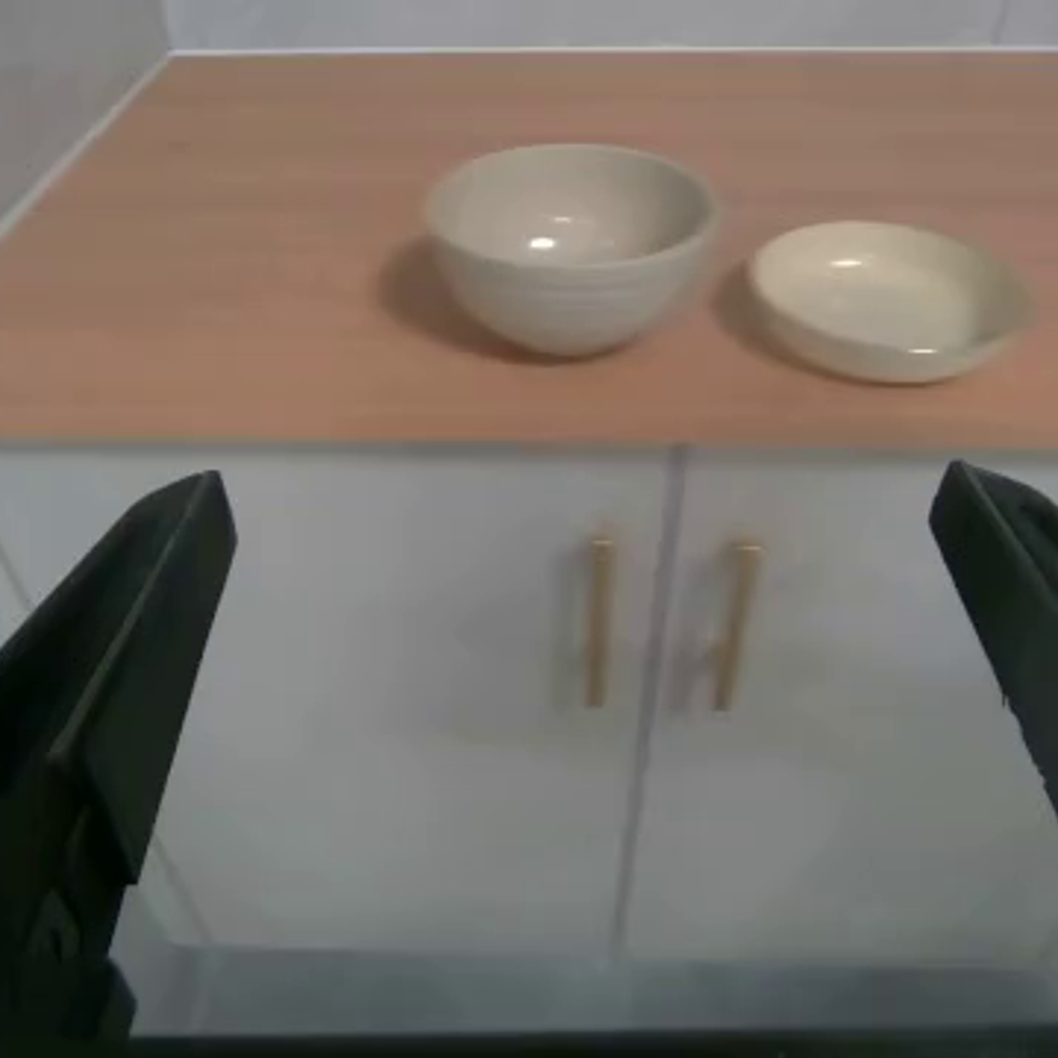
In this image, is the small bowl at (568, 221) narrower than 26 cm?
Yes.
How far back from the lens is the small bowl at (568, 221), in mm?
Roughly 533 mm.
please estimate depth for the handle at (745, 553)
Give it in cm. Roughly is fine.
Roughly 53 cm.
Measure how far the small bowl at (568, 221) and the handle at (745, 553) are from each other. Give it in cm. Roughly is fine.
Roughly 21 cm.
